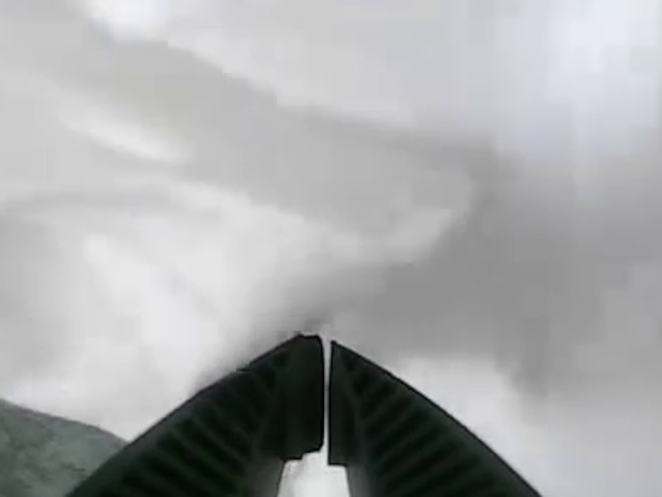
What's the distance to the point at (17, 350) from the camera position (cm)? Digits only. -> 17.2
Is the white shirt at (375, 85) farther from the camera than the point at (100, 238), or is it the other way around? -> point at (100, 238)
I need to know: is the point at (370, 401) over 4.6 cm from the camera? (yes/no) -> yes
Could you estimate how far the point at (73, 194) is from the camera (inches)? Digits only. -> 5.6
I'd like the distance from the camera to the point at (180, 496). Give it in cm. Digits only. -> 9.5
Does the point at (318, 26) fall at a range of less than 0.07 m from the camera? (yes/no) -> no
